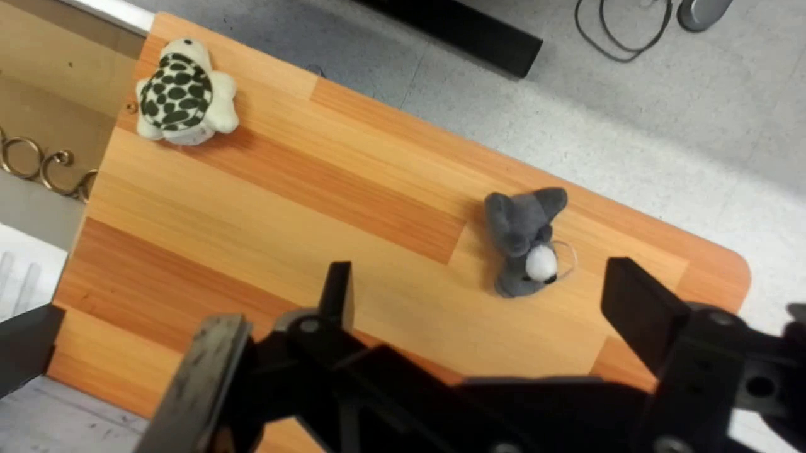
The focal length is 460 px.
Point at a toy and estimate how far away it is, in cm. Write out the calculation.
Position in the image: (519, 214)
Opposite edges: (525, 193), (534, 292)
Span in pixels = sqrt((534 - 525)^2 + (292 - 193)^2) = 99 px
True span ≈ 5.9 cm
Depth = focal length * true span / span in pixels = 460 * 5.9 / 99 = 27.4 cm
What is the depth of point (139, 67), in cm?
28.9
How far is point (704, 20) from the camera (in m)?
0.823
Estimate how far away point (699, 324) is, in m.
0.113
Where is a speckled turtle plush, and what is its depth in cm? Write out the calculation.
Position in the image: (186, 95)
Opposite edges: (185, 38), (188, 144)
Span in pixels = sqrt((188 - 185)^2 + (144 - 38)^2) = 106 px
True span ≈ 6.1 cm
Depth = focal length * true span / span in pixels = 460 * 6.1 / 106 = 26.5 cm
